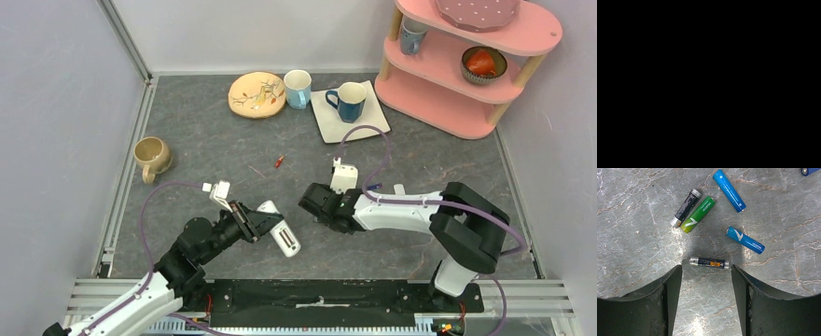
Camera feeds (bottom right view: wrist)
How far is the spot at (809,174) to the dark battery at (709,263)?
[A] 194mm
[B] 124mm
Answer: [B] 124mm
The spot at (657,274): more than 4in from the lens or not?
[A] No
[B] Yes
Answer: [B] Yes
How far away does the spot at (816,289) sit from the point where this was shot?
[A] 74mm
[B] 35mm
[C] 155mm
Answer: [C] 155mm
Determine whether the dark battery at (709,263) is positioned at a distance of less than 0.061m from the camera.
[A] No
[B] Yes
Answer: [A] No
